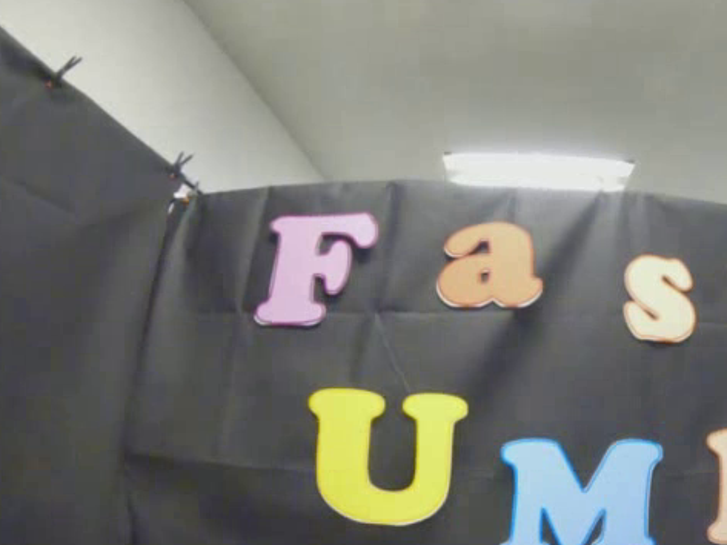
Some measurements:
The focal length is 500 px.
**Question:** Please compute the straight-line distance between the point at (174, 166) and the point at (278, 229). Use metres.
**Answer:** 0.49 m

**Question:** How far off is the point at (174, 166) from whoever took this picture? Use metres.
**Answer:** 1.50 m

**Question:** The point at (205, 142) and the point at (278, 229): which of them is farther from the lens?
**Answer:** the point at (205, 142)

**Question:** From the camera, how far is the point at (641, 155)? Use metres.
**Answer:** 2.82 m

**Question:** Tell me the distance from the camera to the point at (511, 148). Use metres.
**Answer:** 3.25 m

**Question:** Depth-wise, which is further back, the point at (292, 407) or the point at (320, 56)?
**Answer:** the point at (320, 56)

